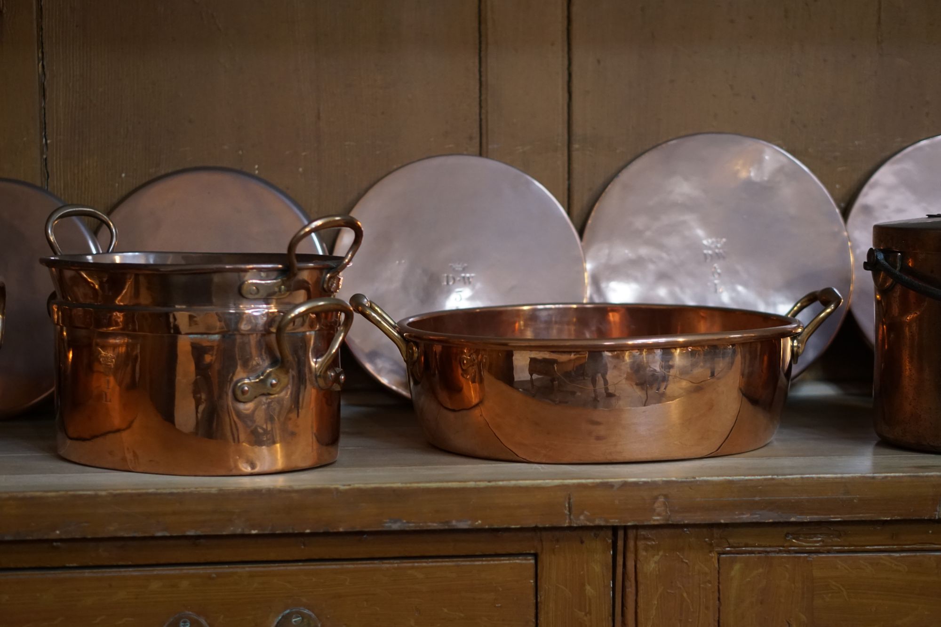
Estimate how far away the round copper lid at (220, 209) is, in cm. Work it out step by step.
Opposite edges: (108, 216), (307, 216)
Actual span ~ 19.3 cm
Apparent span = 307 - 108 = 199 px
Focal length ~ 2120 px
Distance from the camera = focal length * actual span / apparent span = 2120 * 19.3 / 199 = 205.6 cm
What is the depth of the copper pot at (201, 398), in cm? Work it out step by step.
Opposite edges: (56, 389), (342, 387)
Actual span ~ 23.9 cm
Apparent span = sqrt((342 - 56)**2 + (389 - 387)**2) = 286 px
Distance from the camera = focal length * actual span / apparent span = 2120 * 23.9 / 286 = 177.2 cm
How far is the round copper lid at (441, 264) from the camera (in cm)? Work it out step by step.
Opposite edges: (346, 343), (571, 221)
Actual span ~ 25.3 cm
Apparent span = sqrt((571 - 346)**2 + (343 - 221)**2) = 256 px
Distance from the camera = focal length * actual span / apparent span = 2120 * 25.3 / 256 = 209.5 cm
